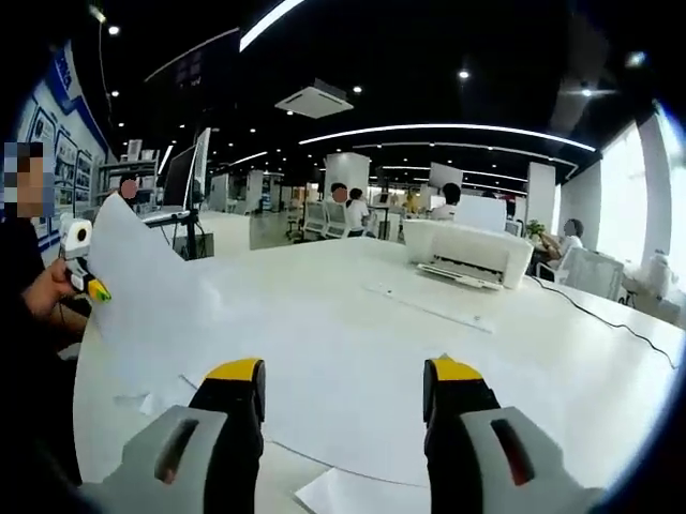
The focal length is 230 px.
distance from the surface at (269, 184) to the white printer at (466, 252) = 506 centimetres
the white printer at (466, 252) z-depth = 62 centimetres
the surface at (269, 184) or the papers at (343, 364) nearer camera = the papers at (343, 364)
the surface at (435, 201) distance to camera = 297 centimetres
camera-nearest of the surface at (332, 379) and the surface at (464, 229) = the surface at (332, 379)
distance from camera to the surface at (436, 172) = 275 centimetres
